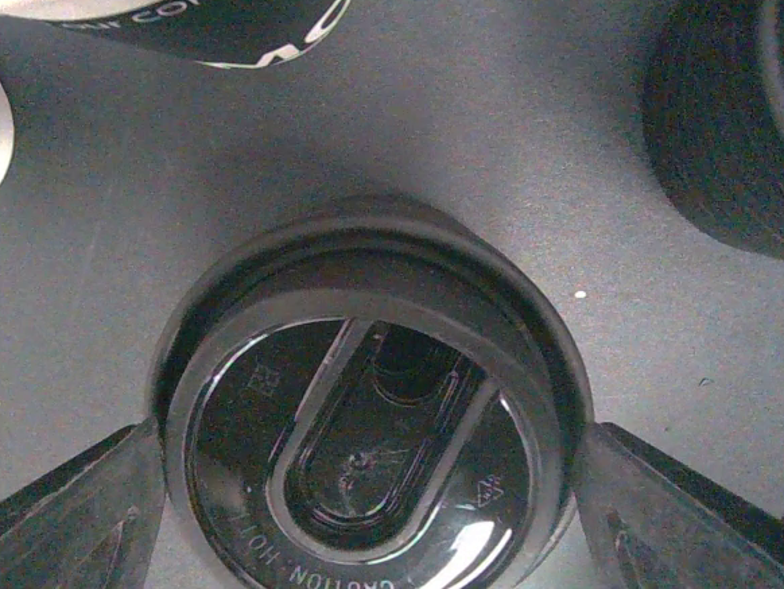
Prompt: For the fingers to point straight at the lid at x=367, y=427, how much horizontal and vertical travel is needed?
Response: Move 0.1 centimeters to the left and 0.7 centimeters up to align with the lid at x=367, y=427.

